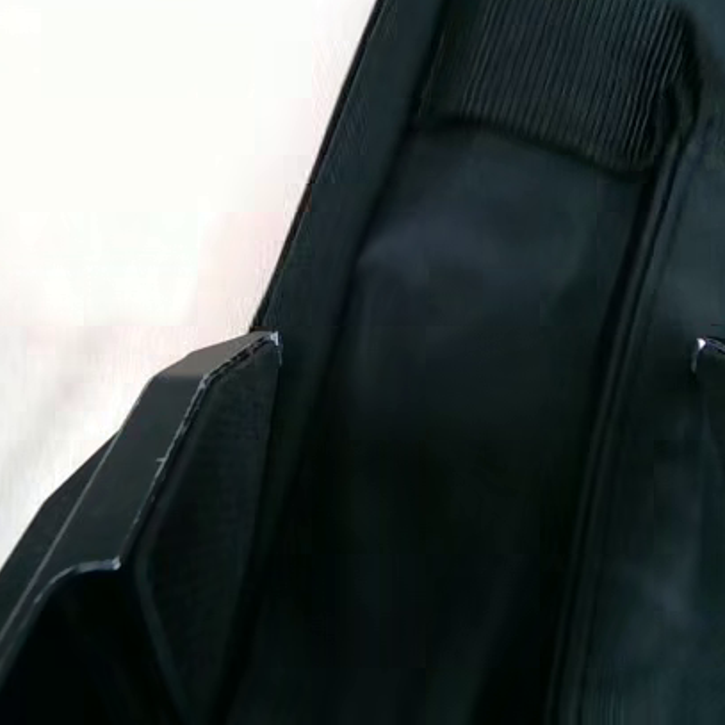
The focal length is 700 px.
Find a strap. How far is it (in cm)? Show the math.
Pixel: (569, 66)
Opposite edges: (442, 36), (677, 95)
Apparent size = √((677 − 442)² + (95 − 36)²) = 242 px
True size ≈ 4.0 cm
Distance = focal length × true size ÷ apparent size = 700 × 4.0 ÷ 242 = 11.6 cm
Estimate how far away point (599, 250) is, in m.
0.109
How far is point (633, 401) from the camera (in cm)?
10.1
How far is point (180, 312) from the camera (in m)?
0.109
